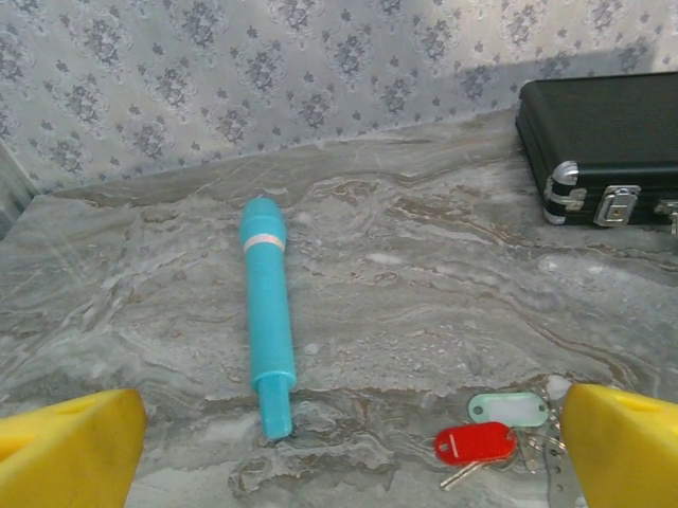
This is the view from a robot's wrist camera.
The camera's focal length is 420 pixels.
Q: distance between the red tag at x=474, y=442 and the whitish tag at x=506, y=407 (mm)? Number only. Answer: 35
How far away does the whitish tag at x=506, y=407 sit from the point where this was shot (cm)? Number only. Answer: 27.3
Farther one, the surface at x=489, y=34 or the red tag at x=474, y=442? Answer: surface at x=489, y=34
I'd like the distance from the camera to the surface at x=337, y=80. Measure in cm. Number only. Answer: 55.5
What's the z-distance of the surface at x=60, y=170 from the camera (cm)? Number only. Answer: 57.9
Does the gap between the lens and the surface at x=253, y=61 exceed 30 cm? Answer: Yes
